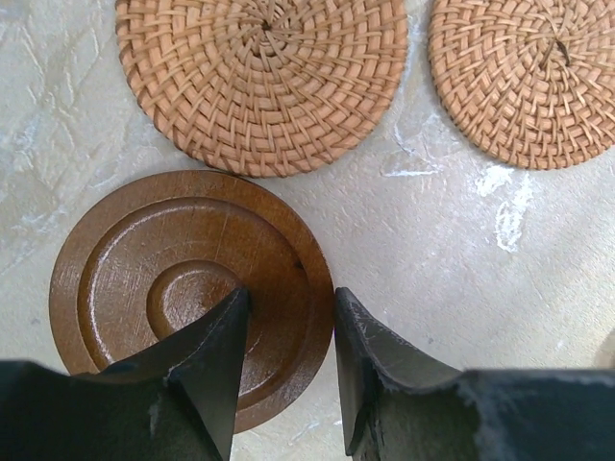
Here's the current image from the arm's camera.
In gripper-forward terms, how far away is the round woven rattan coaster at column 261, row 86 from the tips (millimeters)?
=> 55 mm
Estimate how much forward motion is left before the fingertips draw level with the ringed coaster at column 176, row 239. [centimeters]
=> 1.4 cm
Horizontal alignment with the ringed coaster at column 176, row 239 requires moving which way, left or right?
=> left
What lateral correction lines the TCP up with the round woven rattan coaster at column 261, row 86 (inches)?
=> left 0.4 in
